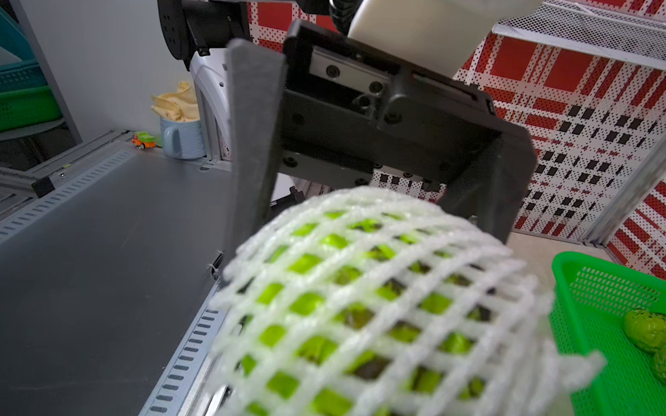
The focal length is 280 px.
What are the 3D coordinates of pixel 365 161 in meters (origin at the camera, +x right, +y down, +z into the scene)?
(0.017, -0.022, 0.143)

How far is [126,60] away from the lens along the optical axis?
71.4cm

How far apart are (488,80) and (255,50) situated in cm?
61.0

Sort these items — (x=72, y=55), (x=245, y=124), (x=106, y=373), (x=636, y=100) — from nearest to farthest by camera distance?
(x=245, y=124) → (x=106, y=373) → (x=636, y=100) → (x=72, y=55)

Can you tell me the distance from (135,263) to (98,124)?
555mm

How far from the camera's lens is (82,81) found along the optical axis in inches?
30.48

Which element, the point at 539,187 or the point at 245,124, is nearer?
the point at 245,124

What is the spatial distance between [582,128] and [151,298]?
0.878 metres

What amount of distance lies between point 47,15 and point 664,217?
1447mm

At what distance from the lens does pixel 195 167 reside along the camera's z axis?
2.347ft

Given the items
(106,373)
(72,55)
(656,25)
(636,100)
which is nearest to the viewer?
(106,373)

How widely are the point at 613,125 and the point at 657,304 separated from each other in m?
0.351

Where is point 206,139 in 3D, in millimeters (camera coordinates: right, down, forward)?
(-305, -157, 727)

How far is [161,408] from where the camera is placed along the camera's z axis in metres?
0.340

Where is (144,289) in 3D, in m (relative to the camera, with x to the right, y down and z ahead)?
(-0.281, 0.116, 0.455)

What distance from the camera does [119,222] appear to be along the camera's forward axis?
555 mm

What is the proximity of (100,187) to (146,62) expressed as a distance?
29.1 cm

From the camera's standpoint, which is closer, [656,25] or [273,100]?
[273,100]

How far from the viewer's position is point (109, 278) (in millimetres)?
463

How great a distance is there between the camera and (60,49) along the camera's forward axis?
2.424 ft

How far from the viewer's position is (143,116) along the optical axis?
2.594 ft

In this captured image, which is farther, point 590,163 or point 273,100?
point 590,163

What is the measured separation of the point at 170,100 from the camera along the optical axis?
2.299 ft
